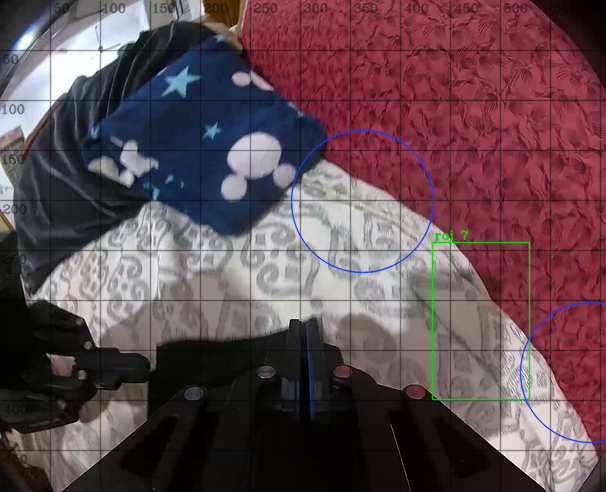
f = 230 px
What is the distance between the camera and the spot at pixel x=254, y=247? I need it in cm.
24.2 cm.
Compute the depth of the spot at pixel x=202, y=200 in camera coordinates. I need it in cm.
24.9 cm.
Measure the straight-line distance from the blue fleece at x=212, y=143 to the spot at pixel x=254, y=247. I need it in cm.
14.3 cm.
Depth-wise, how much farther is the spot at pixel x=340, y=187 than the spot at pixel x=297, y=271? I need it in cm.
4.3 cm.
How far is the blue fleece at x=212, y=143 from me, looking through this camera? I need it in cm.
24.6 cm.
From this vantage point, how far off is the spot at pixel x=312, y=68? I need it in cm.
21.5 cm.
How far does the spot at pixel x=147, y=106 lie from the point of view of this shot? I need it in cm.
21.2 cm.
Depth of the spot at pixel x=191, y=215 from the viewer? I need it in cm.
25.8 cm.
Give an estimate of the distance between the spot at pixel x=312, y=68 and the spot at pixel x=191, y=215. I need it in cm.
23.9 cm.
